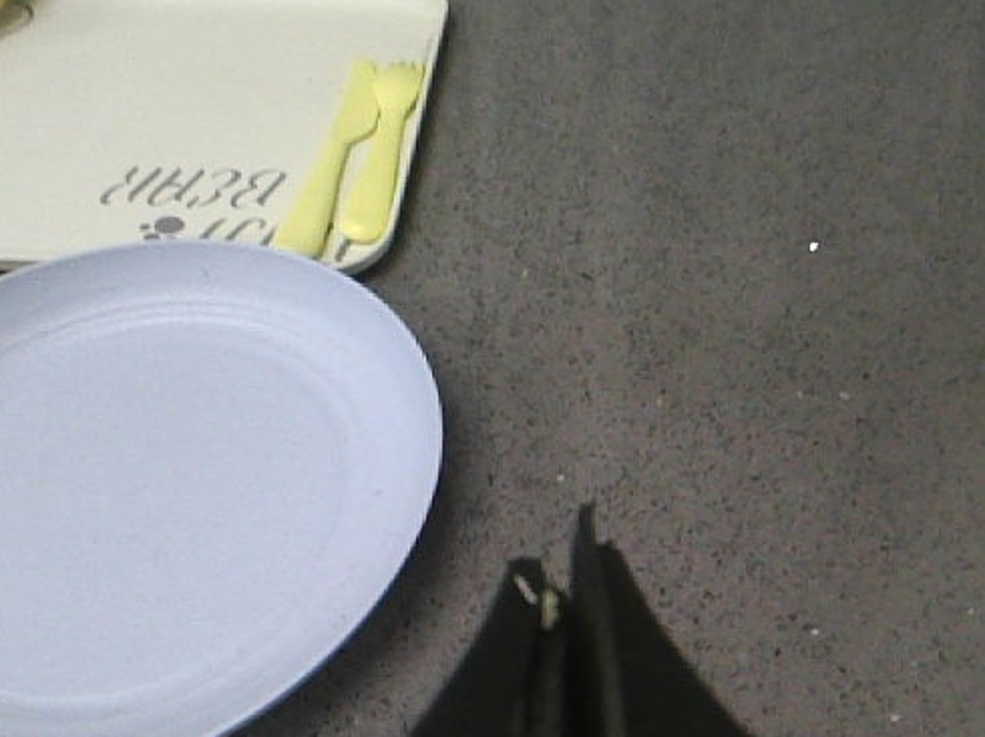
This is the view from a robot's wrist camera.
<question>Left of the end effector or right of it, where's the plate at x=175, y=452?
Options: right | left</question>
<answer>left</answer>
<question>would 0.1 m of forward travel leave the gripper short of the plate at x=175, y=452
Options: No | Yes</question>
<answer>Yes</answer>
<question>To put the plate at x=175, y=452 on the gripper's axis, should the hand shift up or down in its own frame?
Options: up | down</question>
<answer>down</answer>
